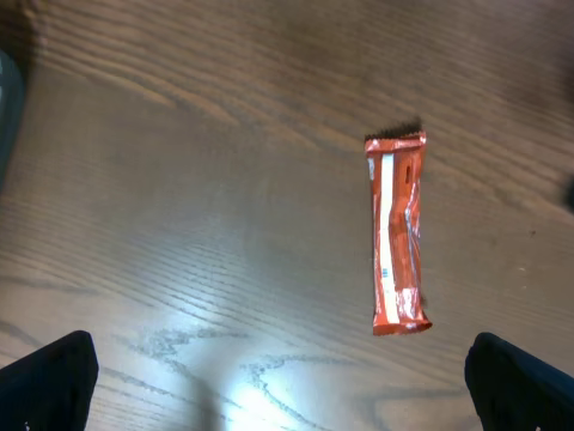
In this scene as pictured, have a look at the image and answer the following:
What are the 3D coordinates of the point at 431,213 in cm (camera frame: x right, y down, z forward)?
(13.3, -0.2, 36.2)

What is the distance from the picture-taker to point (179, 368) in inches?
14.31

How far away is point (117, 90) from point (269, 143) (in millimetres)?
142

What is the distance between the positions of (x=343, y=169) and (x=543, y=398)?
29.5cm

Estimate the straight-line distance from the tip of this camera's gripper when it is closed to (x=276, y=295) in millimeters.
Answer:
270

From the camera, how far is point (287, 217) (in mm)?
356

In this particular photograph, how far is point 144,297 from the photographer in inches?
14.04

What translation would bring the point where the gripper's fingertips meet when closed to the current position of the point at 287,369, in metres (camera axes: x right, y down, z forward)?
(0.003, 0.112, 0.273)

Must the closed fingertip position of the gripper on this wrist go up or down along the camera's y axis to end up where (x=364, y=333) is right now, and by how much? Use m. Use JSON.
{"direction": "down", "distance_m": 0.078}

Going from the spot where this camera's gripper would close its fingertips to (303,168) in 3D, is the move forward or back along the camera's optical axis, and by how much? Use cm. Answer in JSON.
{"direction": "forward", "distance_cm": 25.8}

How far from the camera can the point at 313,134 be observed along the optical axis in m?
0.35

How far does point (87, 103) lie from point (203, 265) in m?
0.18

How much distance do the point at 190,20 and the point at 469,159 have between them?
0.919 feet

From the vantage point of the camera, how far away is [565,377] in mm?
70

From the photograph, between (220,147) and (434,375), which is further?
(434,375)

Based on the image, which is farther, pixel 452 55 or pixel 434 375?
pixel 434 375

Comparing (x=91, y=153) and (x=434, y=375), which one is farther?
(x=434, y=375)

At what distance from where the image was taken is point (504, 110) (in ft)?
1.17

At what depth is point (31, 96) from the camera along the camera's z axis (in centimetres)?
33.8

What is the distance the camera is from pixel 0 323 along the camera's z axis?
35.3 cm

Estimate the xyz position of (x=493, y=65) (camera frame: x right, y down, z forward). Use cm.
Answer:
(18.7, -13.6, 35.3)

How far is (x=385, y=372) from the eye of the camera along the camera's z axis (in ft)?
1.22

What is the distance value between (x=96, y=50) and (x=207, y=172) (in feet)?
0.47

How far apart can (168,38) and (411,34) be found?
0.22 metres

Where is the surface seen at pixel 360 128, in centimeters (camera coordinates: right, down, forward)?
(6.6, -7.8, 35.2)
